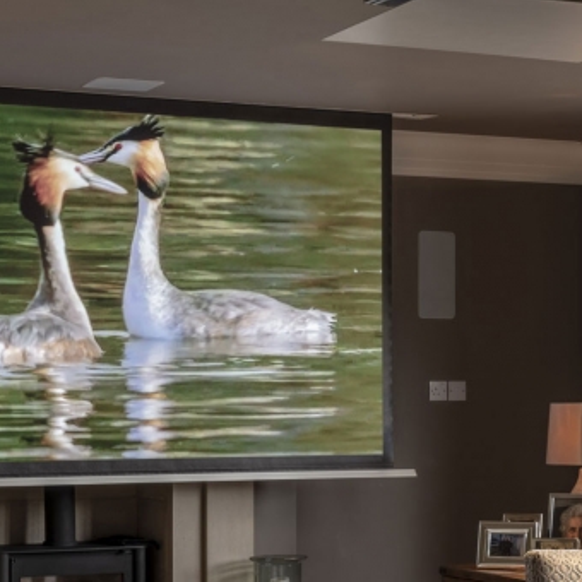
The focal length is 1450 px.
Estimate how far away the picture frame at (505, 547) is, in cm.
592.2
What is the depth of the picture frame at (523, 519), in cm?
602.9
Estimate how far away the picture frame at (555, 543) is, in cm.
548.0
